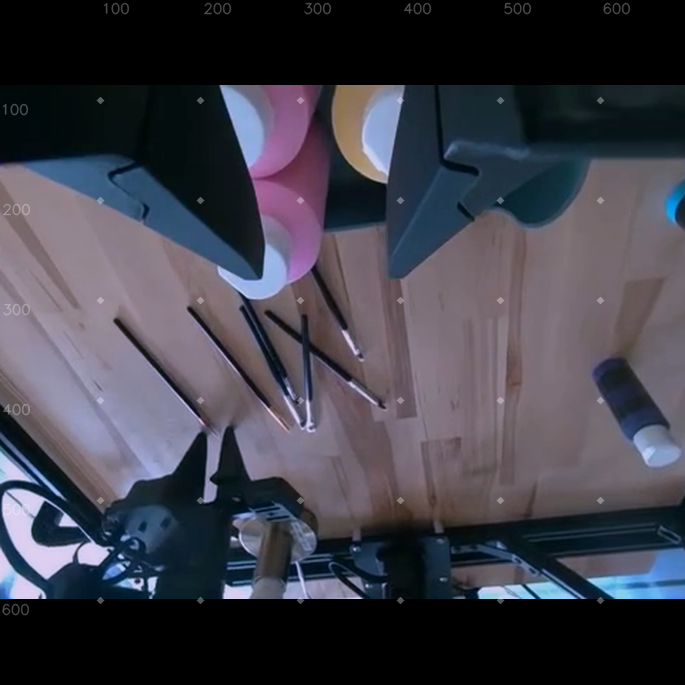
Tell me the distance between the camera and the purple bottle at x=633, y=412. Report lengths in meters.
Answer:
0.380 m
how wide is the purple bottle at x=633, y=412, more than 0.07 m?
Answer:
No
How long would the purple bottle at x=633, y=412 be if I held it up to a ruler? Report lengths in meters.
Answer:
0.102 m
